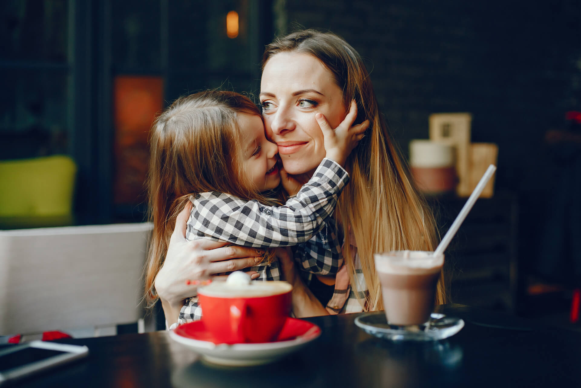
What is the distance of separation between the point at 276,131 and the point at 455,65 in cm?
338

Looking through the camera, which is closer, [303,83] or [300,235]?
[300,235]

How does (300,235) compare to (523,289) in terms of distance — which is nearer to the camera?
(300,235)

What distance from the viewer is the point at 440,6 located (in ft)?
13.7

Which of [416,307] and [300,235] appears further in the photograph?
[300,235]

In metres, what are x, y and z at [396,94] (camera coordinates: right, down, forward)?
(0.83, -0.77, 4.00)

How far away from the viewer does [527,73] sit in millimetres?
4602

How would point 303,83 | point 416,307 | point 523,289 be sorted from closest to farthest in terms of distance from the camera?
point 416,307 < point 303,83 < point 523,289

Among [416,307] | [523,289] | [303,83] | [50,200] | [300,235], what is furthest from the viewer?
[523,289]

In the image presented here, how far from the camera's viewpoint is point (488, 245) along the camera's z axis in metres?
3.63

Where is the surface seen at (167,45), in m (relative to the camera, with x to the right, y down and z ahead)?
(-0.85, -1.02, 3.52)

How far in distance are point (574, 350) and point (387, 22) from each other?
143 inches

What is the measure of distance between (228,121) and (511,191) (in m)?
3.85

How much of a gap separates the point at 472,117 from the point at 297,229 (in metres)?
3.64

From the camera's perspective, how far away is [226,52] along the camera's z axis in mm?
3863

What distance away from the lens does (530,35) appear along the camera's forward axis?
4.61 meters

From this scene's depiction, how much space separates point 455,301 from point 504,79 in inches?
95.6

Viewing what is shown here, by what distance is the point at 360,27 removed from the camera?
3.85 metres

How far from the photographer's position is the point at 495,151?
3656mm

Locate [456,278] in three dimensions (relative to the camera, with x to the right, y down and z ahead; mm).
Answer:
(1104, 559, 3400)

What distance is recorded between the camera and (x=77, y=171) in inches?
133

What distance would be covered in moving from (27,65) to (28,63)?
0.07 ft

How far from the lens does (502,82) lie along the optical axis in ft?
14.7
